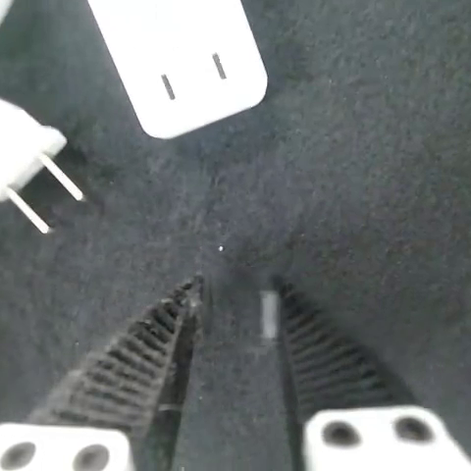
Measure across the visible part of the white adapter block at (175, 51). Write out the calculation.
Physical size: about 3.1 cm
Edges: (119, 73), (247, 23)
Apparent size = sqrt((247 - 119)^2 + (73 - 23)^2) = 137 px
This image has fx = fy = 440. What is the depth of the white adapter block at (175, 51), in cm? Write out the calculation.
Distance from the camera = focal length * physical size / apparent size = 440 * 3.1 / 137 = 10.0 cm
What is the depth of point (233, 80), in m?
0.10
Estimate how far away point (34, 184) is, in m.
0.12
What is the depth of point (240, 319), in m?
0.14
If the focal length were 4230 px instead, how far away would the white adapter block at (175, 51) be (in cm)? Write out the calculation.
Distance from the camera = focal length * physical size / apparent size = 4230 * 3.1 / 137 = 95.7 cm
